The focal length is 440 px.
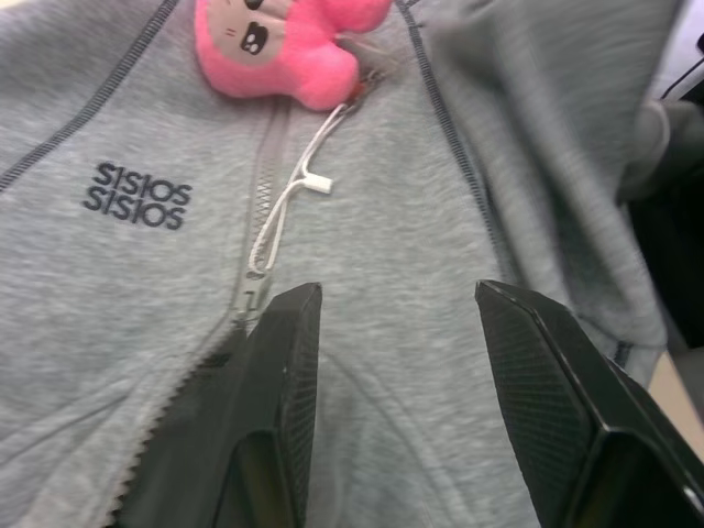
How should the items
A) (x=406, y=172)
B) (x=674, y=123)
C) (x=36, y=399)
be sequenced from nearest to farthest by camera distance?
(x=36, y=399) < (x=406, y=172) < (x=674, y=123)

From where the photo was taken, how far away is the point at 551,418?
6.7 centimetres

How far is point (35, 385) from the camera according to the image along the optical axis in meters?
0.144

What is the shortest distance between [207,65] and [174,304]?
11.5 cm

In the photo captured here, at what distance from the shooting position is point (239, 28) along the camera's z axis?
192mm

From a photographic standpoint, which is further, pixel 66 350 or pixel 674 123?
pixel 674 123

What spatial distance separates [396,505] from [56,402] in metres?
0.117

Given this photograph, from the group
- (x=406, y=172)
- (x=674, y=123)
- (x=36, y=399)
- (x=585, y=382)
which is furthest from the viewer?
(x=674, y=123)

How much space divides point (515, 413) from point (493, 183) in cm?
12.4

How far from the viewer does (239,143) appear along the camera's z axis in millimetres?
209

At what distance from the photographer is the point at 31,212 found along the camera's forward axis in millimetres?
174

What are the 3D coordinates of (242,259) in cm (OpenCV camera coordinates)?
(-4.4, -0.3, 17.7)

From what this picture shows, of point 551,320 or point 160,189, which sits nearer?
point 551,320

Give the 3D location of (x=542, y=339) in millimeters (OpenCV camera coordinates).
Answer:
(31, 12, 71)

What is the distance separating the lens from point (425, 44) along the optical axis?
0.223 metres

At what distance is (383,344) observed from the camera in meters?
0.163

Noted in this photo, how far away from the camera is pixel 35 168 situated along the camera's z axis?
18.2 centimetres

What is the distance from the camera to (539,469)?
0.071 metres

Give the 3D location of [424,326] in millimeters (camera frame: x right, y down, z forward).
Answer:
(28, 24, 171)

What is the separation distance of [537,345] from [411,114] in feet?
0.536

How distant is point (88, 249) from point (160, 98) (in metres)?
0.087

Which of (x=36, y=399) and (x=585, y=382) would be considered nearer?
(x=585, y=382)

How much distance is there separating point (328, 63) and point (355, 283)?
104 mm
